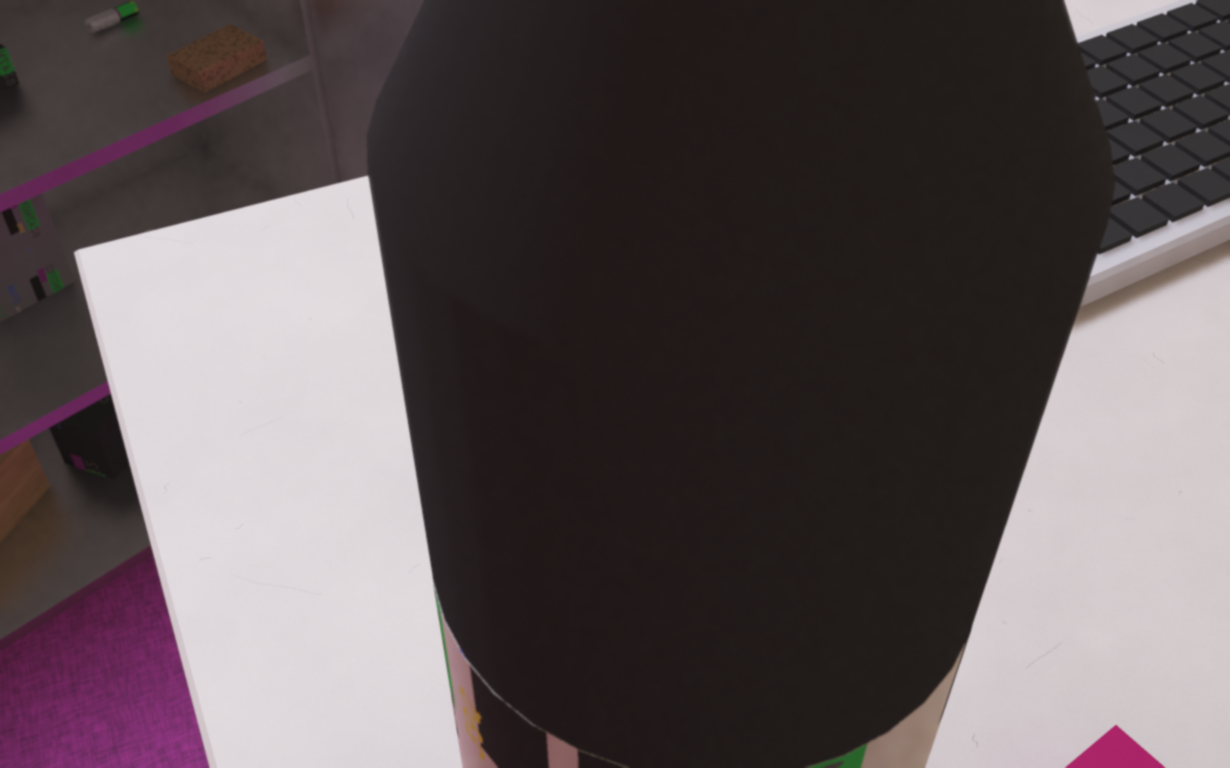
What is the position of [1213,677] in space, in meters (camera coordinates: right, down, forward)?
(0.170, 0.083, 0.372)

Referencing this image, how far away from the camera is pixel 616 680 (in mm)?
168

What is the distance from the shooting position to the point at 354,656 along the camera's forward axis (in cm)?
37.7

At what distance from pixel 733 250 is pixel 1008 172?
2.9cm

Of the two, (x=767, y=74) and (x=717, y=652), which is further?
(x=717, y=652)

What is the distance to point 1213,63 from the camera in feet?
1.875

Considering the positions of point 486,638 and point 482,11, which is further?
point 486,638

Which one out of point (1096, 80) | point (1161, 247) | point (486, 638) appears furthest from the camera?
point (1096, 80)

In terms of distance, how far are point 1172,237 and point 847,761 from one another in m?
0.368

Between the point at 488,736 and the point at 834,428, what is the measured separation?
97mm

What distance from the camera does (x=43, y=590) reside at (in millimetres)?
1376

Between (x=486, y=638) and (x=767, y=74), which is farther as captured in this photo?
(x=486, y=638)

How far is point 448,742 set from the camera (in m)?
0.357

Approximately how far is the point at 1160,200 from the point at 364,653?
13.41 inches

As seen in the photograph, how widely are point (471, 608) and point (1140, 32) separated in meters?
0.519

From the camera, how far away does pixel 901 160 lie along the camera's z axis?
0.122 meters

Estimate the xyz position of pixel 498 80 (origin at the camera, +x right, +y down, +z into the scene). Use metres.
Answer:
(-0.011, -0.030, 0.129)

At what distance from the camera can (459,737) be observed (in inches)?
9.09

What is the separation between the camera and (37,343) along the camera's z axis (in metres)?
1.299

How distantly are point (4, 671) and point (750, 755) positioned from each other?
1333mm

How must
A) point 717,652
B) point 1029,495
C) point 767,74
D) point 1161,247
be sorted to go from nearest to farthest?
point 767,74, point 717,652, point 1029,495, point 1161,247

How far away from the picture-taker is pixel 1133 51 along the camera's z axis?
22.89 inches

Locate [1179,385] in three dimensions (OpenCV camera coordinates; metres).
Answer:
(0.196, 0.001, 0.455)
